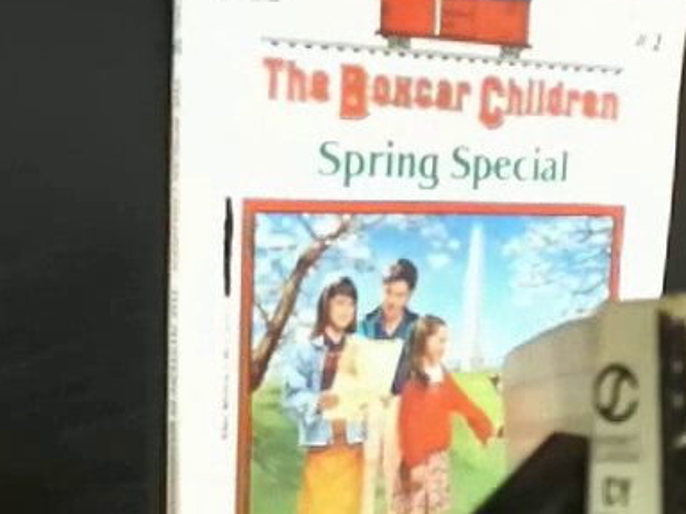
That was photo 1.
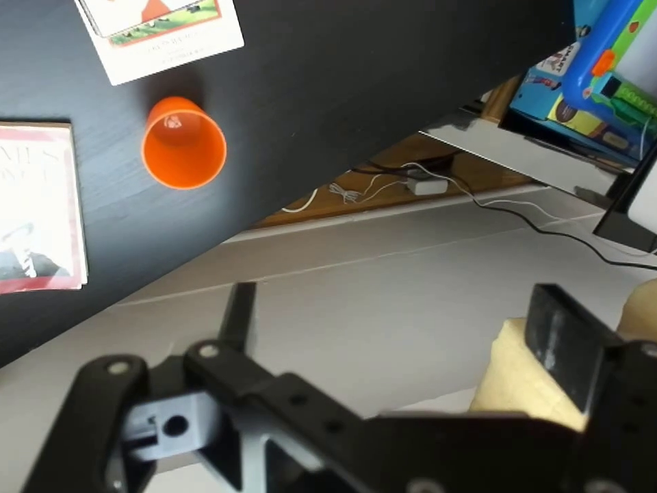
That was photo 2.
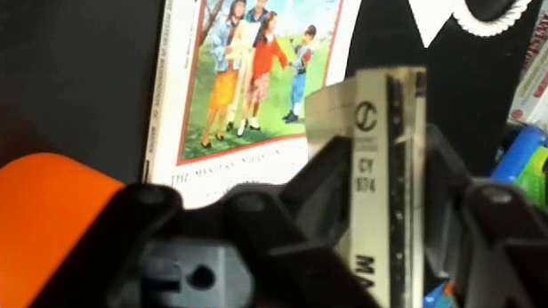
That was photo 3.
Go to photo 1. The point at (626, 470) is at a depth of 15.5 cm.
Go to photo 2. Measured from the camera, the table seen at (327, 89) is 56.4 cm away.
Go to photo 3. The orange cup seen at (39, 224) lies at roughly 23.9 cm from the camera.
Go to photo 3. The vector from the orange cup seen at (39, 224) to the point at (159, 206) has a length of 13.4 cm.
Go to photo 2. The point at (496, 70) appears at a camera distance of 62.8 cm.
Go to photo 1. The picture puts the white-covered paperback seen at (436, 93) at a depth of 31.2 cm.
